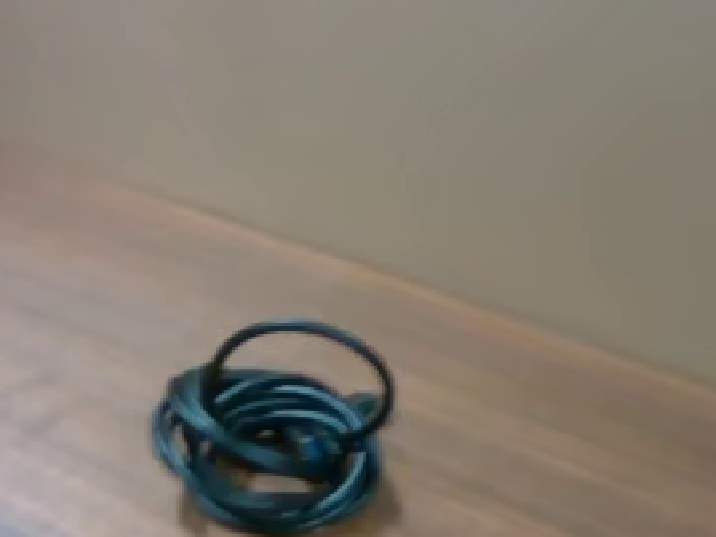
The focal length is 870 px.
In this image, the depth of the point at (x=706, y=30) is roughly 0.544 m.
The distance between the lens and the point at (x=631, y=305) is 0.618 m.
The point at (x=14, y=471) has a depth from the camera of 0.429 m.
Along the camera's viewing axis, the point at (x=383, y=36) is 0.669 m out.
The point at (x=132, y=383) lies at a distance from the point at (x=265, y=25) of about 0.338 m.
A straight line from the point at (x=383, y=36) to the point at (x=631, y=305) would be 0.276 m long.
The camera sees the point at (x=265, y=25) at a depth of 0.725 m.
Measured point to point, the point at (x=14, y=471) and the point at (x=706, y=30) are 0.474 m apart.
